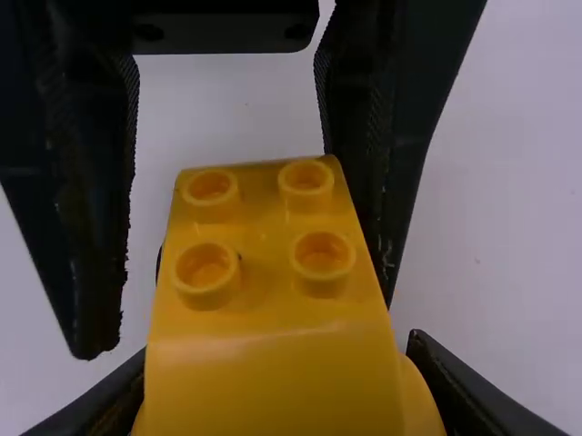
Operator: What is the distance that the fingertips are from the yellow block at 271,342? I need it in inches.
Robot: roughly 1.8 inches
